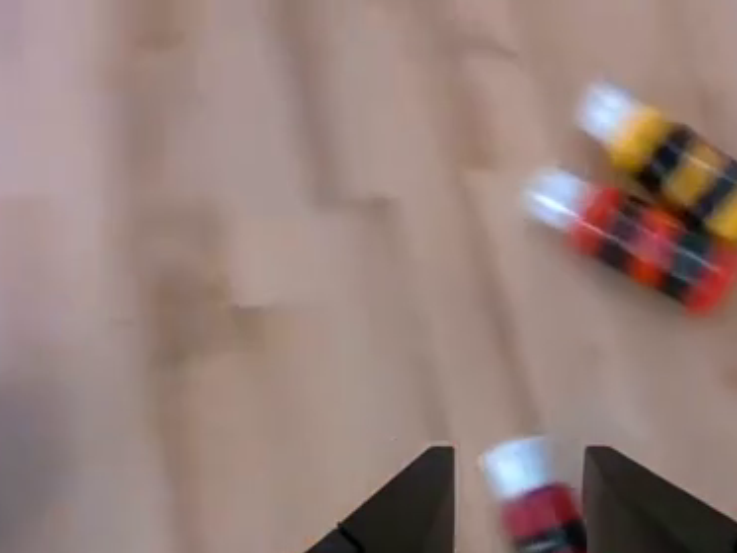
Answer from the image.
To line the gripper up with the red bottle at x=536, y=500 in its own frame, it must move 8.6 centimetres down.
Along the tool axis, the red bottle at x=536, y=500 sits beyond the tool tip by 12.6 centimetres.
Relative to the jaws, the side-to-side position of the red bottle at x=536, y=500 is 1.8 centimetres to the right.
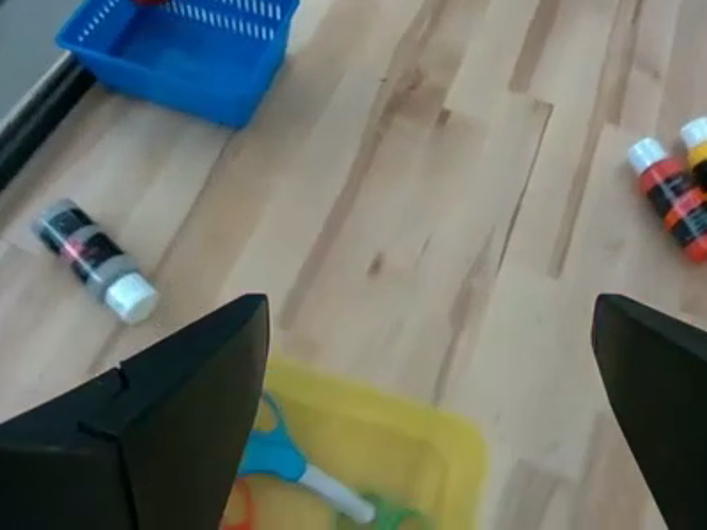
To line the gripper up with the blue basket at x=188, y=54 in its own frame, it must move 1.9 centimetres up.
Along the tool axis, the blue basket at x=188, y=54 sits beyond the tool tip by 41.1 centimetres.
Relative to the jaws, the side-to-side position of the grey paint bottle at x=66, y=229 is 22.1 centimetres to the left.
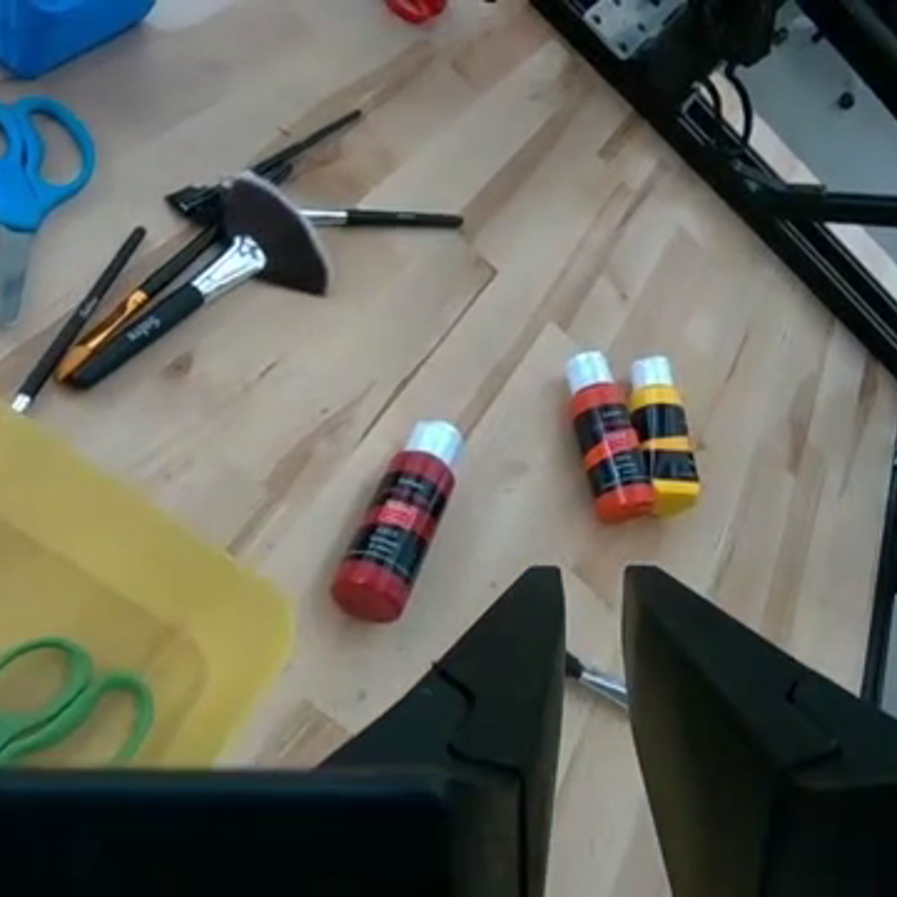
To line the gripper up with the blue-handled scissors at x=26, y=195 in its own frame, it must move 4.3 centimetres up.
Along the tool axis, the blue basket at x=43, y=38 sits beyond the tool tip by 29.7 centimetres.
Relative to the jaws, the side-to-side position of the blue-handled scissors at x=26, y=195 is 22.6 centimetres to the left.
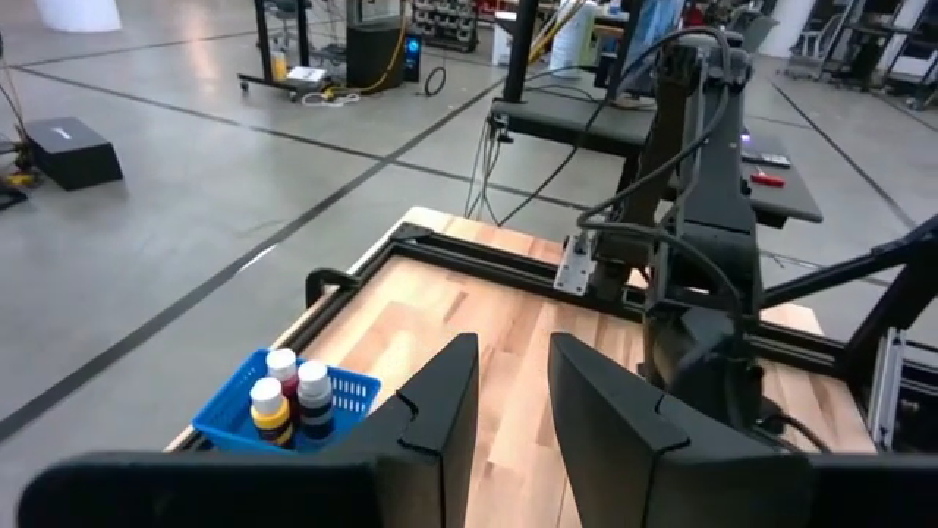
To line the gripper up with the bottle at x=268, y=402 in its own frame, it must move 21.0 centimetres down.
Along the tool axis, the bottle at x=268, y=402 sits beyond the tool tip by 27.1 centimetres.
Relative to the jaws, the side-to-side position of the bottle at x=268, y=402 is 20.0 centimetres to the left.
